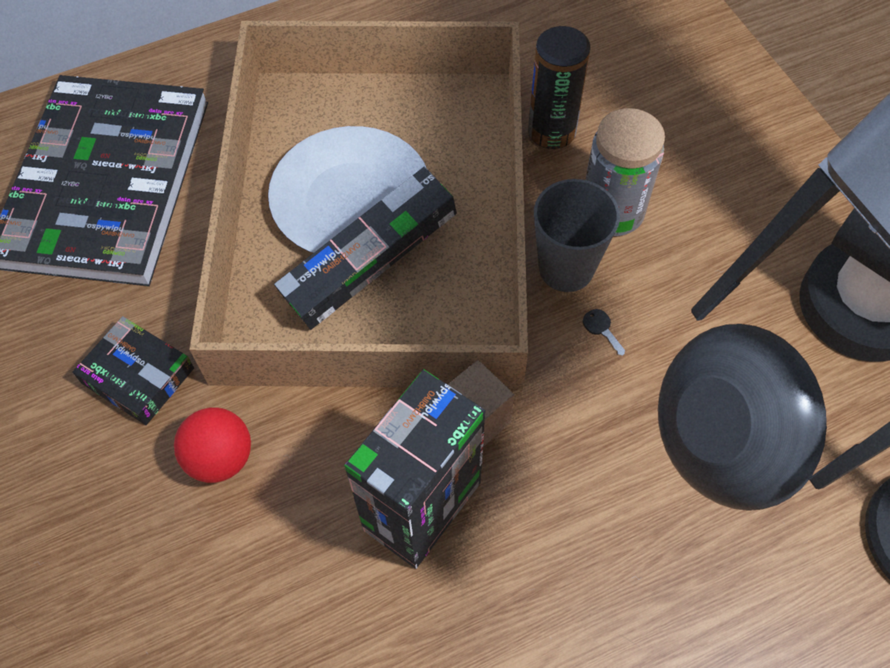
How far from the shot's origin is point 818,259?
94.1 centimetres

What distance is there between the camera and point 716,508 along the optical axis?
85.9cm

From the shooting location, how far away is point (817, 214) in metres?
1.01

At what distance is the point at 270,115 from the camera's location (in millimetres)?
1074

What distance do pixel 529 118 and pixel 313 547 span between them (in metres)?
0.50

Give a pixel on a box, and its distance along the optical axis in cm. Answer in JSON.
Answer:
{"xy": [133, 370], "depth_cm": 89.9}

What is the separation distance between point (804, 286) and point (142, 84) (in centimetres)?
73.7

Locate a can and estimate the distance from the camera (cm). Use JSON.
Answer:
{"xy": [558, 86], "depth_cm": 96.0}

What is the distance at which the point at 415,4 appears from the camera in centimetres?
115.7

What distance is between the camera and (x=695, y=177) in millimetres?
1031

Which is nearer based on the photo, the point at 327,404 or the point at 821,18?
the point at 327,404

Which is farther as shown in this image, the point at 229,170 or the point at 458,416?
the point at 229,170

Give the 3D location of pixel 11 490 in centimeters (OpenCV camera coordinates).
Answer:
(-39.3, 14.2, 87.4)

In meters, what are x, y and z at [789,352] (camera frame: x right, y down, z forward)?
(0.177, 0.009, 0.496)

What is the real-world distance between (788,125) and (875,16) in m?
1.14

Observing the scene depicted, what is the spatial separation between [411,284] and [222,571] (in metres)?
0.33

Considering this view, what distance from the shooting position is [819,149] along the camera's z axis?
1047 mm

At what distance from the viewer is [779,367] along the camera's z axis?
1.613ft
